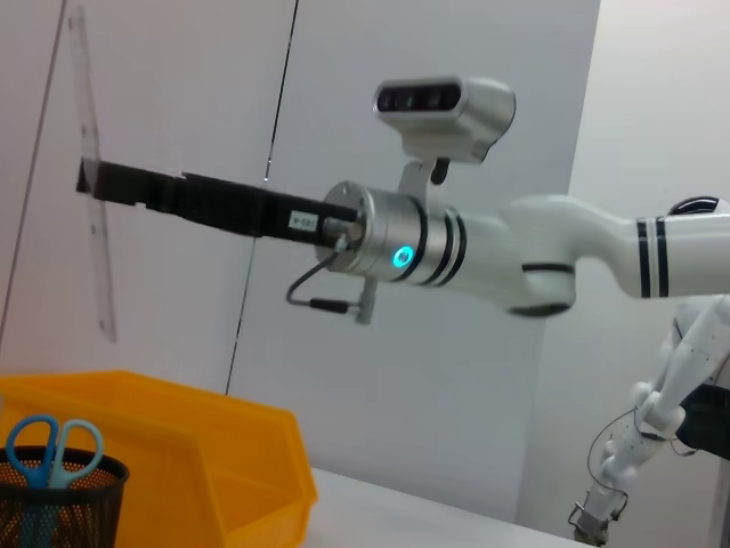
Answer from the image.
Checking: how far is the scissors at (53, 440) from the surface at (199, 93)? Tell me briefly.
Looks like 0.479 m.
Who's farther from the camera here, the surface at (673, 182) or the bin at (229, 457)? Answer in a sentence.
It would be the surface at (673, 182).
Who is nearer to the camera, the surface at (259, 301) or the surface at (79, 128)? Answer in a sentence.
The nearer one is the surface at (79, 128).
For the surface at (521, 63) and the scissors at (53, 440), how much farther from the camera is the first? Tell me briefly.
About 0.486 m.
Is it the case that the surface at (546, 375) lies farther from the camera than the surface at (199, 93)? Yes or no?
Yes.
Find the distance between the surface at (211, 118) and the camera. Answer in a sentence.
I'd estimate 0.813 m.
